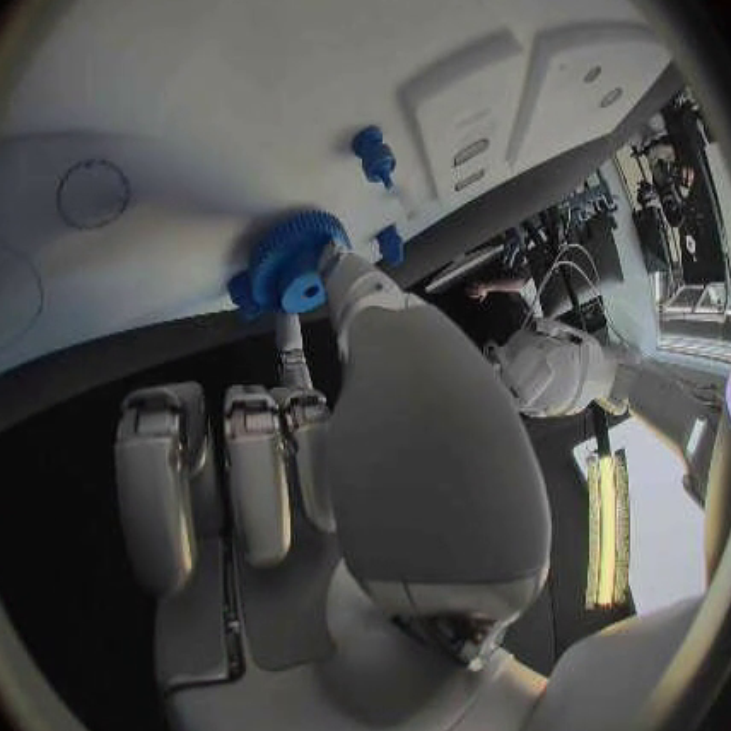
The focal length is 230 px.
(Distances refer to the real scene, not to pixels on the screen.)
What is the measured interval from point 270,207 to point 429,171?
9.6cm

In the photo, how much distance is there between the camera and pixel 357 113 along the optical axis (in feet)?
0.22

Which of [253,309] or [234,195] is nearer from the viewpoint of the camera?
[234,195]

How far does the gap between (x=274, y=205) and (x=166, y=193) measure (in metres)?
0.05

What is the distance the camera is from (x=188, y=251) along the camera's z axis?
8.3cm

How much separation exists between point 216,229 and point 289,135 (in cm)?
4.8

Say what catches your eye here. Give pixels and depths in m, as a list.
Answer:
- gear (287, 262): 0.117 m

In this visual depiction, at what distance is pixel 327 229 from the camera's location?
115mm

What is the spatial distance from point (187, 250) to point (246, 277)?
0.05 metres

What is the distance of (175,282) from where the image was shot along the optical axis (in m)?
0.09

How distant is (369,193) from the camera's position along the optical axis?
0.413 ft

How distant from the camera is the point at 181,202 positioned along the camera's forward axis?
0.06 m

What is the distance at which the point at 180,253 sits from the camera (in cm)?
7.9

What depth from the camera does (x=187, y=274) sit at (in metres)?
0.09

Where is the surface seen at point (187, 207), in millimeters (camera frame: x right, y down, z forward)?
(-66, -48, 63)

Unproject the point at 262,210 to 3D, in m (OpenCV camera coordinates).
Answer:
(-0.048, -0.058, 0.092)

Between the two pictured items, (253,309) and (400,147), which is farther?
(253,309)
